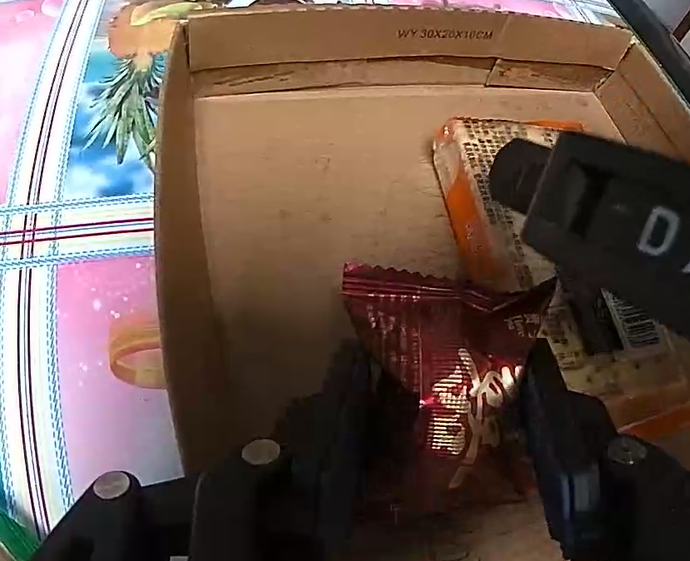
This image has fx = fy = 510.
From where the picture was taken, the cardboard box seen at <447, 34> is about 183mm away.
From where the picture was taken, the point at <513, 224> is about 148mm away.
Between the point at <622, 459> and the red packet seen at <447, 384>, the one closer to the camera is the point at <622, 459>.
